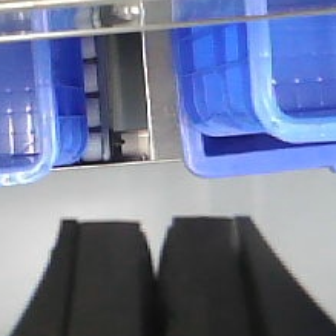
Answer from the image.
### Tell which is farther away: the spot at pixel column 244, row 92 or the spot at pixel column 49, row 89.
The spot at pixel column 49, row 89.

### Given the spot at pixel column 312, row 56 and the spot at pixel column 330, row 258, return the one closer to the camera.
The spot at pixel column 312, row 56.

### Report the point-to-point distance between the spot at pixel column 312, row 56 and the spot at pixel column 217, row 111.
About 0.204m.

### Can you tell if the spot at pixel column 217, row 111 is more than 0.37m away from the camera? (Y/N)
Y.

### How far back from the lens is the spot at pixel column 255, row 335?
About 0.092m.

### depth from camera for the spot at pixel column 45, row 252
About 1.107m.

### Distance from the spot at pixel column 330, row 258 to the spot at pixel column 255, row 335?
About 0.976m.

